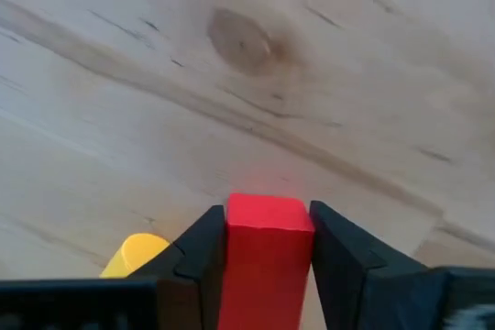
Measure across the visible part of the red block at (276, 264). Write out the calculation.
Real size ≈ 2.5 cm
Edge pixels: (227, 261), (309, 267)
Size in pixels = √((309 − 227)² + (267 − 261)²) = 82 px
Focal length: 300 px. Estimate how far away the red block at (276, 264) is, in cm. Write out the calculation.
Distance from the camera = focal length × real size ÷ size in pixels = 300 × 2.5 ÷ 82 = 9.1 cm
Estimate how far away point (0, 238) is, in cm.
13.7
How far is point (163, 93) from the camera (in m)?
0.115
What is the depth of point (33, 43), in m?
0.113
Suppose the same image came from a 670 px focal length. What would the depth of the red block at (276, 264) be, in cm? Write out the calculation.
Distance from the camera = focal length × real size ÷ size in pixels = 670 × 2.5 ÷ 82 = 20.4 cm
